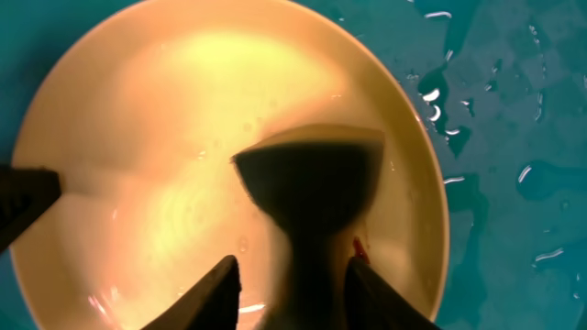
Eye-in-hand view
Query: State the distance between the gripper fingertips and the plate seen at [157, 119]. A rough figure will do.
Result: 4 inches.
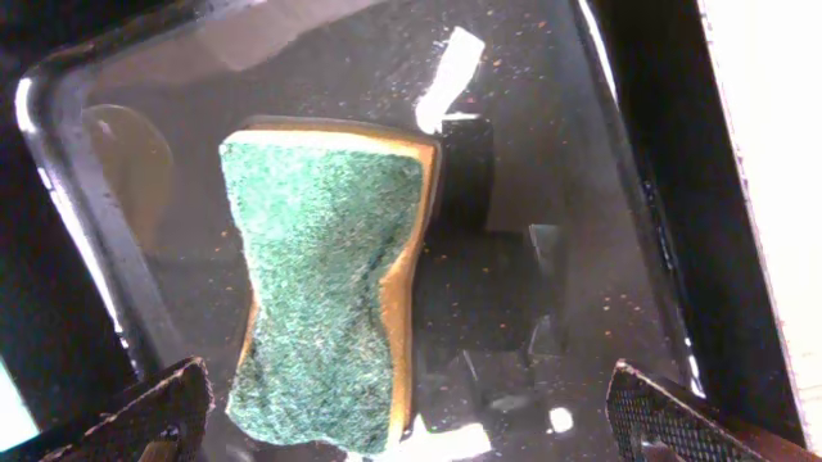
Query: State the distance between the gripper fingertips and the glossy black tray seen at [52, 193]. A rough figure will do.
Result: 5 inches.
